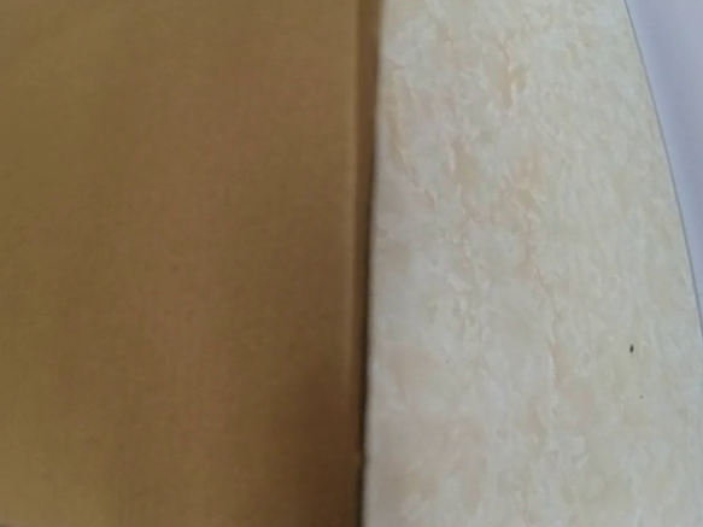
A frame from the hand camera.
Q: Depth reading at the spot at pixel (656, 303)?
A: 47.3 cm
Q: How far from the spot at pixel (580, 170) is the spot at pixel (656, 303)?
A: 12.9 cm
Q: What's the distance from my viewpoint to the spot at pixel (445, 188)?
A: 36.8 cm
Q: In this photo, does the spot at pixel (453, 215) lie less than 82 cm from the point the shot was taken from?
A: yes
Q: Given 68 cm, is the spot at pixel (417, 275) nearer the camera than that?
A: yes
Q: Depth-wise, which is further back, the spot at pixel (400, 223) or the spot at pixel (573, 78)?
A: the spot at pixel (573, 78)
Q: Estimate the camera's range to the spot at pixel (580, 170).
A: 45.0 cm
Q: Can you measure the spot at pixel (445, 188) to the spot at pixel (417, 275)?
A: 6.1 cm
